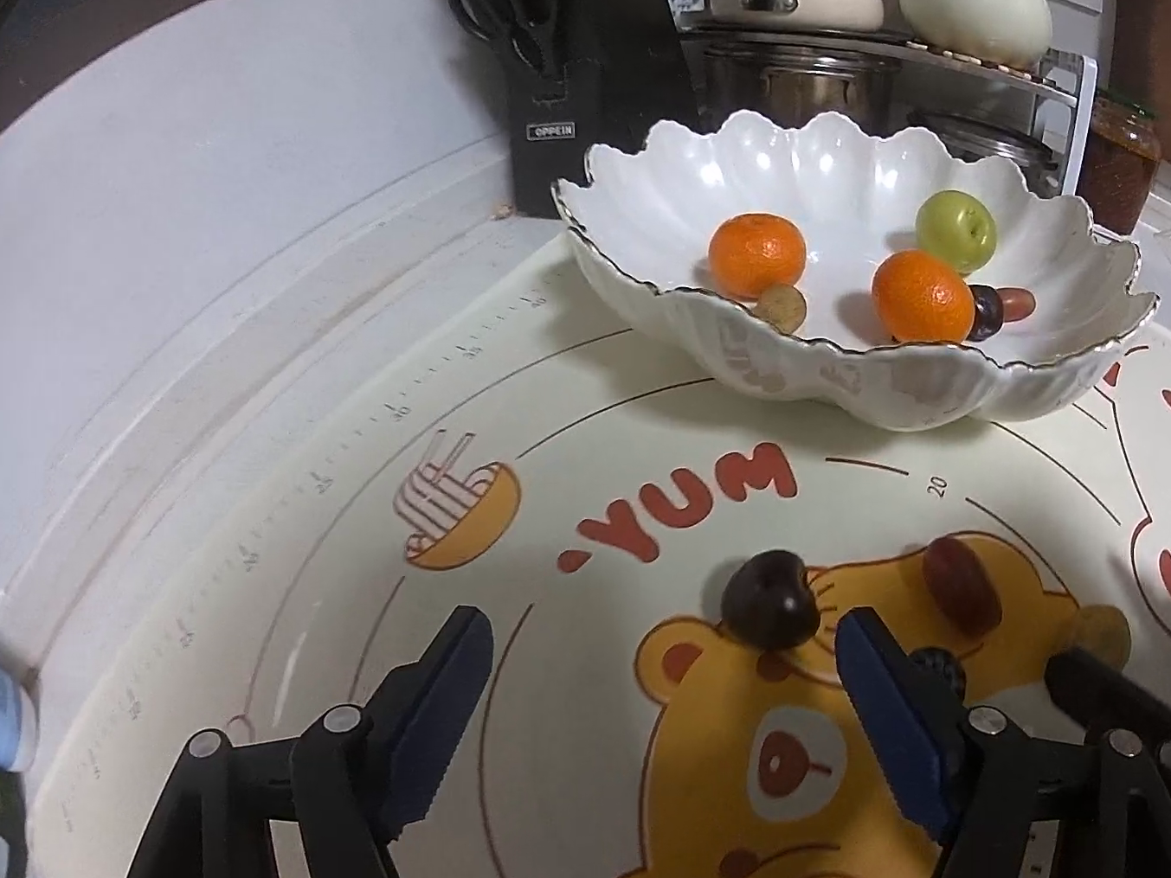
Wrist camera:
Suppose a haze effect is added that grows stronger toward the bottom of the picture; which of the blueberry @ 987,323 or the dark fruit @ 766,600 looks hazier?
The dark fruit.
To touch the blueberry @ 987,323, would the camera have to travel farther than the dark fruit @ 766,600 is from it?
Yes.
To keep the dark fruit @ 766,600 from colliding with the blueberry @ 987,323, which sideways direction in the image should it not be moved, left or right?
Right.
To get the dark fruit @ 766,600 sliding away from the blueberry @ 987,323, which side of it do I hit, left or right, camera view?
Right.
If a background remover erased everything farther away than the nearer of the dark fruit @ 766,600 and the blueberry @ 987,323, would the dark fruit @ 766,600 survive?
Yes.
Would a line sliding down from the top of the photo reach the dark fruit @ 766,600 before the blueberry @ 987,323?
No.
